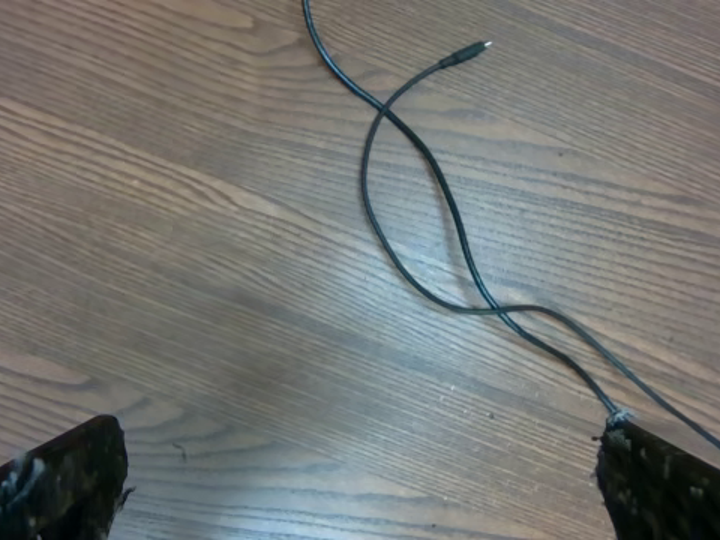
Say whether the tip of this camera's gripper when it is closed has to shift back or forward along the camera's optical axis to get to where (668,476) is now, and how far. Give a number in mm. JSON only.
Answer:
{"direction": "back", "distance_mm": 22}

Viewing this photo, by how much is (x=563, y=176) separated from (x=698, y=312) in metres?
0.152

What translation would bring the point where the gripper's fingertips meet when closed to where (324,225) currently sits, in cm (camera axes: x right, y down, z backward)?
(-2.6, -6.6, -26.2)

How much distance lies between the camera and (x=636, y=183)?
1.237 feet

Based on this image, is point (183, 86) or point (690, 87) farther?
point (690, 87)

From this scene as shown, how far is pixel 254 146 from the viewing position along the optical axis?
0.357 metres

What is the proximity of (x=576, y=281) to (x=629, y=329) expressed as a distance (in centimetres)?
5.6

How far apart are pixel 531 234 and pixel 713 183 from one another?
0.518 feet

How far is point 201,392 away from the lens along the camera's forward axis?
345mm

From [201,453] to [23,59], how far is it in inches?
12.15

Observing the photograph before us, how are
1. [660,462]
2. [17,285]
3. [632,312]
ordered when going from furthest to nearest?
[632,312] → [17,285] → [660,462]

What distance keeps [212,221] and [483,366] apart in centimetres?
22.5

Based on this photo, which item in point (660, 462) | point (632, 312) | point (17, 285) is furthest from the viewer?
point (632, 312)

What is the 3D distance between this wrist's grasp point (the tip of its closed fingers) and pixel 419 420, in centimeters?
27.4

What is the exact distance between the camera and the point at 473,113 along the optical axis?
0.370m

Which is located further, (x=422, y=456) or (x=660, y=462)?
(x=422, y=456)

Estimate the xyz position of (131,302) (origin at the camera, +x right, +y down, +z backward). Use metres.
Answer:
(-0.161, 0.023, -0.345)

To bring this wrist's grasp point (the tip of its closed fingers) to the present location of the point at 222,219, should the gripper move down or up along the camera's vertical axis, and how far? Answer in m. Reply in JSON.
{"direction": "up", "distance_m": 0.070}

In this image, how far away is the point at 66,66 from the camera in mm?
350

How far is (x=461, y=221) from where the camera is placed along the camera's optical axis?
1.195ft

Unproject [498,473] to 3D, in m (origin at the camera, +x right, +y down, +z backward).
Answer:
(0.103, 0.150, -0.357)

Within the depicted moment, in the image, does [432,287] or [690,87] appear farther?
[690,87]

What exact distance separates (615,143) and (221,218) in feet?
1.010

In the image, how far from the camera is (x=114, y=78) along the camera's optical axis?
352mm

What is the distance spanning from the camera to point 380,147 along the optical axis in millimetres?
363

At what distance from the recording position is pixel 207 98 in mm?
356

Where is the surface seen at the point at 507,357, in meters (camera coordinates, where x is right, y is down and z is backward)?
(0.110, 0.066, -0.362)
